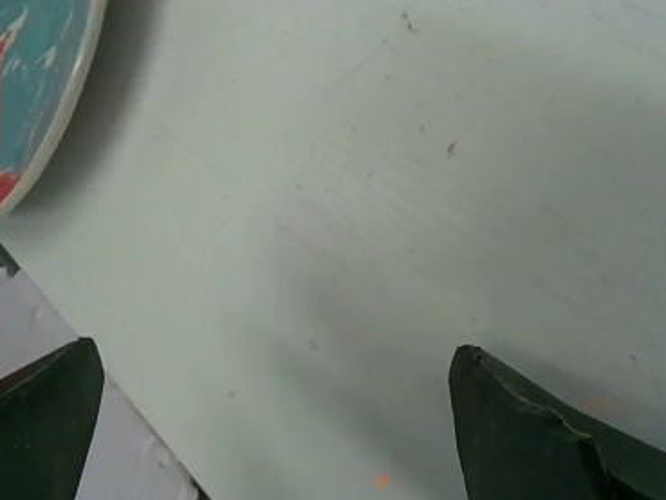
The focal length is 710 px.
Prompt: Estimate the real-world distance between the spot at (300, 414) and the spot at (206, 327). Use a full sentence.
Response: The segment joining the spot at (300, 414) and the spot at (206, 327) has a length of 45 millimeters.

Prompt: Which sits closer to the camera, the spot at (129, 2) or the spot at (376, 493), in this frame? Use a full sentence.
Response: Measured from the camera, the closer of the spot at (129, 2) and the spot at (376, 493) is the spot at (376, 493).

Prompt: What distance separates the spot at (206, 327) from the camera? Use a full sentence.
Response: Relative to the camera, the spot at (206, 327) sits at a depth of 220 millimeters.

